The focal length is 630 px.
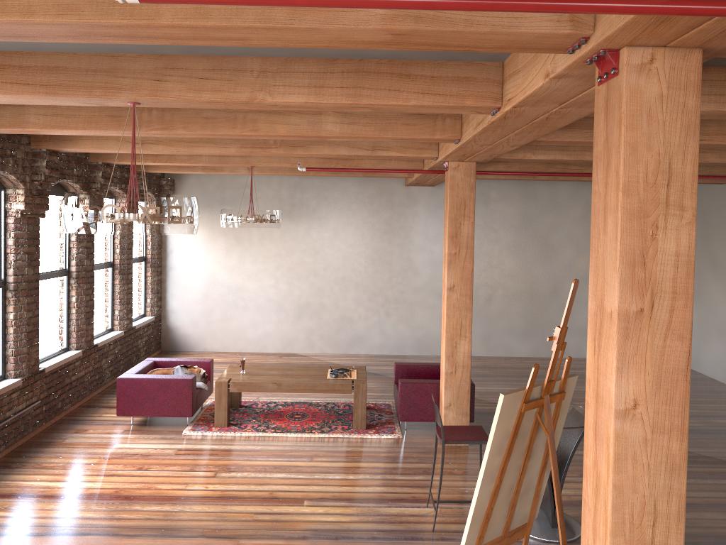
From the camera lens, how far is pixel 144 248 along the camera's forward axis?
431 inches

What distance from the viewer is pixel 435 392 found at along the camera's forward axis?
7150 mm

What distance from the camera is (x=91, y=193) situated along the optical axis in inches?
140

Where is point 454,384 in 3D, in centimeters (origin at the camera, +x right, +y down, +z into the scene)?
(99, 153, 681)

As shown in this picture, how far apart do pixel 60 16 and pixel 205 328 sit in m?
9.61

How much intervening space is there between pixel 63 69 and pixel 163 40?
5.22 feet

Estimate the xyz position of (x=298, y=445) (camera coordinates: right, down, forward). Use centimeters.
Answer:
(-69, 217, 676)

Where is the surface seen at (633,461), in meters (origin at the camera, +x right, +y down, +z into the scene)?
(1.02, 0.83, 2.38)

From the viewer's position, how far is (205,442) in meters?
6.79

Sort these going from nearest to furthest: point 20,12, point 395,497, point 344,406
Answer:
point 20,12 < point 395,497 < point 344,406

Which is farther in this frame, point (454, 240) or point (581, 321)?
point (581, 321)

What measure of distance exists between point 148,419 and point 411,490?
3.56 metres

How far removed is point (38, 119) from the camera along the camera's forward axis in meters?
5.21

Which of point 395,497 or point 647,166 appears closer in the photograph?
point 647,166

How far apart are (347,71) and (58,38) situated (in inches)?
66.8

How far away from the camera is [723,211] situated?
9.95 m

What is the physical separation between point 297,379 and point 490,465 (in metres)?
4.39

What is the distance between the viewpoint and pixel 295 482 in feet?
19.0

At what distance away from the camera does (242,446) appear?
671cm

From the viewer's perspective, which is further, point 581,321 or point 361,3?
point 581,321

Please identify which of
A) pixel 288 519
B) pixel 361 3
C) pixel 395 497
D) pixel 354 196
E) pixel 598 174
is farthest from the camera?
pixel 354 196

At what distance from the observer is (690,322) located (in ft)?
7.75

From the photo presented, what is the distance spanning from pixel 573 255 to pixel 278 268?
5.39 m
